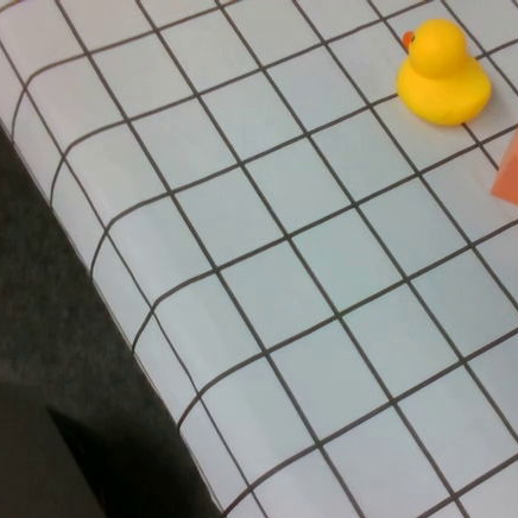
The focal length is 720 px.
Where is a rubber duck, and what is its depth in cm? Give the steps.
Position in the image: (443, 74)
Opposite edges: (412, 32), (463, 122)
Size in the image = sqrt((463 - 412)^2 + (122 - 32)^2) = 103 px
Actual size ≈ 5.5 cm
Distance = focal length * actual size / size in the image = 720 * 5.5 / 103 = 38.4 cm
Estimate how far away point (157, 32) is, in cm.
40.5
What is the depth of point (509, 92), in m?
0.411
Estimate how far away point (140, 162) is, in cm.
37.4
